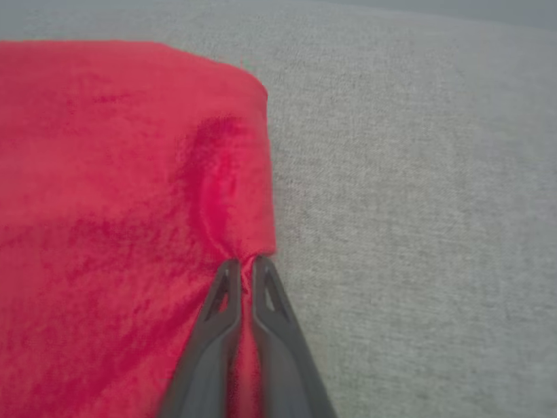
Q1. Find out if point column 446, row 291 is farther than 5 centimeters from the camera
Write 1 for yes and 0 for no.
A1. 1

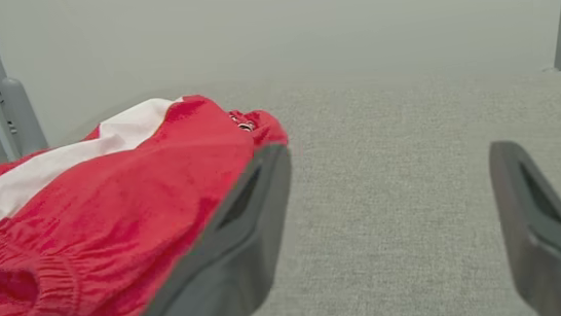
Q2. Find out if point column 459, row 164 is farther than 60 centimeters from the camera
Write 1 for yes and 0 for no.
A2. 0

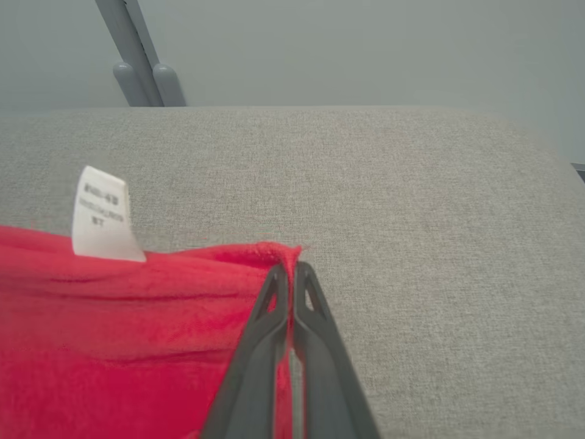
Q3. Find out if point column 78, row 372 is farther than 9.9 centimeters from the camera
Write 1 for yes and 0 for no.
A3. 1

